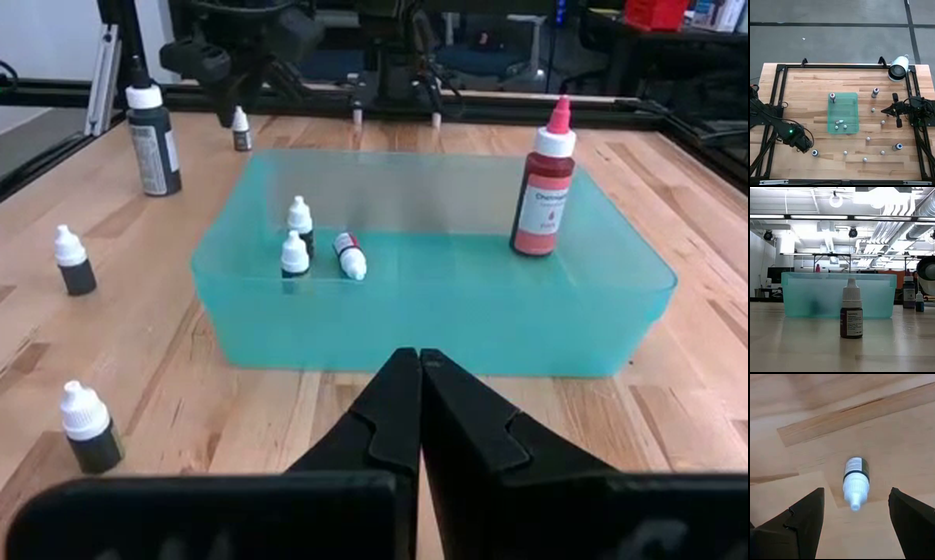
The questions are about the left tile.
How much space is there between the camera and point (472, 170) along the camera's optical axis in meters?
0.396

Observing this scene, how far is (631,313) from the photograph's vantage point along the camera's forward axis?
0.258m

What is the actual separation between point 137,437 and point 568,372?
0.765ft

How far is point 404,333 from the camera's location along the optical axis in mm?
269

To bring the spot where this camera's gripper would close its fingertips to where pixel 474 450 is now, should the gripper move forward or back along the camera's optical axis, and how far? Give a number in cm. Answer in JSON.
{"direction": "back", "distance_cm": 4.4}

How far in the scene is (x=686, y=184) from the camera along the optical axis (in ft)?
1.776

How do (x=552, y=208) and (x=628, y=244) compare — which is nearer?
(x=628, y=244)

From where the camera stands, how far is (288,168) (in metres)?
0.390

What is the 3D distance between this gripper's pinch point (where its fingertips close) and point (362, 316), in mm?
154

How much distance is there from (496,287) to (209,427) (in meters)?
0.161

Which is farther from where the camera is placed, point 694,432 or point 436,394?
point 694,432

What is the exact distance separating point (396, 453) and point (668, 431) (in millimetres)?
257

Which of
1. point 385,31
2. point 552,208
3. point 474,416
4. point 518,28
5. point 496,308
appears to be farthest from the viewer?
point 518,28

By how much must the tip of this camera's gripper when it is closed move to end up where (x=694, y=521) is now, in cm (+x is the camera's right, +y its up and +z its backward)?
(1.2, 0.2, 7.4)

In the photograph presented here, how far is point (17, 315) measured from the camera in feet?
1.067

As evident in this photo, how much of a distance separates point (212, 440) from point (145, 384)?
0.060 m

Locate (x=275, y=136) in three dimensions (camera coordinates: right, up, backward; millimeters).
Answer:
(-125, 182, -638)

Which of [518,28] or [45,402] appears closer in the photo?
[45,402]

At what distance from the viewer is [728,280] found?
0.384 m

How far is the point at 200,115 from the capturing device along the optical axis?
695 mm

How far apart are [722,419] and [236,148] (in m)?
0.523

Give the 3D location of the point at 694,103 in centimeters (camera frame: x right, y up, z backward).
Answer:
(205.1, 113.3, -321.9)

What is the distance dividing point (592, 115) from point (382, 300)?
59.3cm

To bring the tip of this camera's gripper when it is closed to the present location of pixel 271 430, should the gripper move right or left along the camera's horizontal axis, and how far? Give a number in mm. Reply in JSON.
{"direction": "left", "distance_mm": 62}

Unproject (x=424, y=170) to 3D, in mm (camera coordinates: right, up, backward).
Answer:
(40, 86, -396)

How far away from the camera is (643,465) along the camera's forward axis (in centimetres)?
24.4

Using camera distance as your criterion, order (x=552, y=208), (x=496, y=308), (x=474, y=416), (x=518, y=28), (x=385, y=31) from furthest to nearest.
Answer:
(x=518, y=28) → (x=385, y=31) → (x=552, y=208) → (x=496, y=308) → (x=474, y=416)
